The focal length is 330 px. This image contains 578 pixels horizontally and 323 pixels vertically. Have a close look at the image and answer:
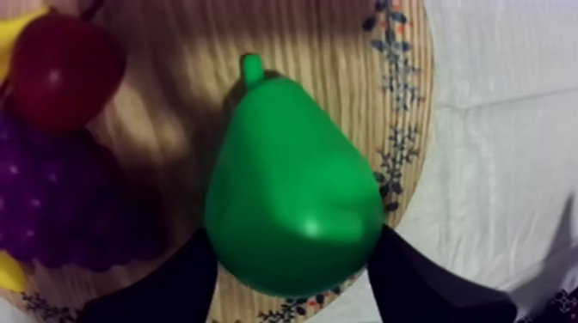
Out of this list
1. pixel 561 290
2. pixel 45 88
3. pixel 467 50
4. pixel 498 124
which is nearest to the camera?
pixel 45 88

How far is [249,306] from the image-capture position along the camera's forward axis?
190mm

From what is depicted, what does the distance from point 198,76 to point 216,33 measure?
0.87 inches

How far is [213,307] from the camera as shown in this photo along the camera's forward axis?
0.187 meters

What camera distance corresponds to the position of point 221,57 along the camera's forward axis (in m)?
0.149

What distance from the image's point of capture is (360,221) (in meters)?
0.117

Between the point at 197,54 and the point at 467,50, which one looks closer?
the point at 197,54

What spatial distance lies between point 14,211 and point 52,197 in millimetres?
20

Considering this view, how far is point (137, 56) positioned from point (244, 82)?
0.054 meters

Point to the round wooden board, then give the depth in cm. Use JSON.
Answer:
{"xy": [172, 112], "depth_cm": 15.1}

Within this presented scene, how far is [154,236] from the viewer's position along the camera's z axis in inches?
5.95

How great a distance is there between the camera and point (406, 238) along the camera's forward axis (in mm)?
209

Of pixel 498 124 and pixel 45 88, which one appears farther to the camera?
pixel 498 124

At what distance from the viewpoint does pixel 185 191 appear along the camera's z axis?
163 mm

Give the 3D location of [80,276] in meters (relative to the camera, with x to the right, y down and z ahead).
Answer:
(-0.130, 0.070, 0.170)

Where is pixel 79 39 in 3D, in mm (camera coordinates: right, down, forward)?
(-75, -45, 96)

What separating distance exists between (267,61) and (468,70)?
0.128 m

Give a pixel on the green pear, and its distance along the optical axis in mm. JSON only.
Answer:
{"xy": [292, 198], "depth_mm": 111}

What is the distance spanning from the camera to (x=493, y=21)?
176mm
